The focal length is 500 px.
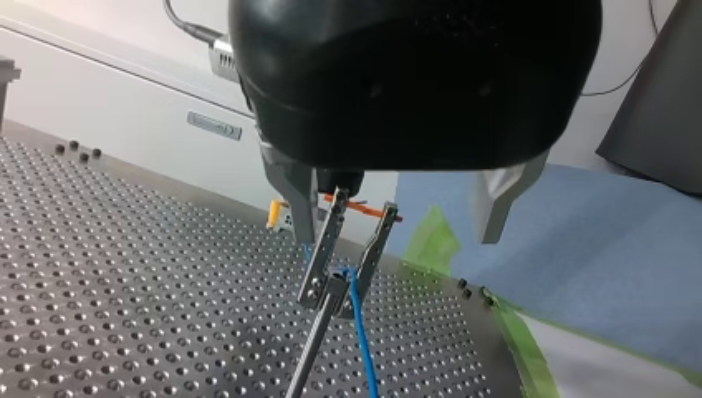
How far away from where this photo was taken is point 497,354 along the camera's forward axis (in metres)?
0.516

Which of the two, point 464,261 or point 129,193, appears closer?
point 129,193

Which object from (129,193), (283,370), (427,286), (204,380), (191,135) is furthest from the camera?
(191,135)

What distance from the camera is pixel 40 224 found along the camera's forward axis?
0.436m

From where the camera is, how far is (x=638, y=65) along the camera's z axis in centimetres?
119.8

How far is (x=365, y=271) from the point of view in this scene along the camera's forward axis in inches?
9.86

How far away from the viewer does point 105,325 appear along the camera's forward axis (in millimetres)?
349

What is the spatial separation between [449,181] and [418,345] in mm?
607

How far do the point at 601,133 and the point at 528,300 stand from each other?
2.075 feet

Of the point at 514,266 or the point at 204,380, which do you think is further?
the point at 514,266

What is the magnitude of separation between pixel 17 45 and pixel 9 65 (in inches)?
30.29

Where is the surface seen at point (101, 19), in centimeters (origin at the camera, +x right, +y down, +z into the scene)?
(-63.4, -48.6, 125.6)

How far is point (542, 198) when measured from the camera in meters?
1.023

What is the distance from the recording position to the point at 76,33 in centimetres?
115.1

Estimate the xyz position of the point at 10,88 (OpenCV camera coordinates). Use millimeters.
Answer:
(-745, -271, 1082)

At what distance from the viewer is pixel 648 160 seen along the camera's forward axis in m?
1.127

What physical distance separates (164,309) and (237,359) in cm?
7.2

